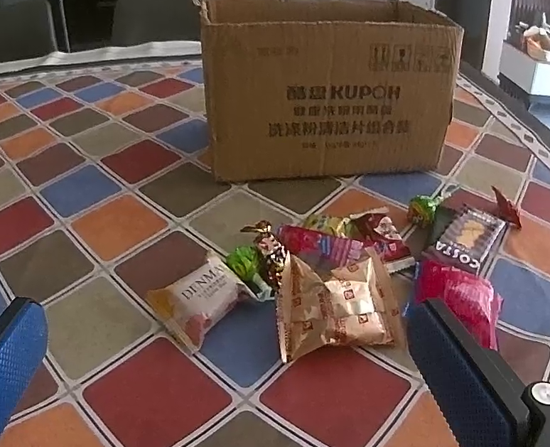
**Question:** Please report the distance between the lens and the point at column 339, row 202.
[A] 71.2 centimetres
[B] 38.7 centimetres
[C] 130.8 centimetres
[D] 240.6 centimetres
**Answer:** [B] 38.7 centimetres

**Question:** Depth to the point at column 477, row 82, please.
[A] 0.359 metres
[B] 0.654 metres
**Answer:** [B] 0.654 metres

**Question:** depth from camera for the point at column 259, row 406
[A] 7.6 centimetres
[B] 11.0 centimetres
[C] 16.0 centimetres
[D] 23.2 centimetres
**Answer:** [D] 23.2 centimetres

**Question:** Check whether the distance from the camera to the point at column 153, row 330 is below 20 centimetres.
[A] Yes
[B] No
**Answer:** [B] No

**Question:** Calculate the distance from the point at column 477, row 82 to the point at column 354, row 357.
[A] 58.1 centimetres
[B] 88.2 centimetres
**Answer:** [A] 58.1 centimetres

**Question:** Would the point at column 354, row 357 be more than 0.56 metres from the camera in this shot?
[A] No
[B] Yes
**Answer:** [A] No

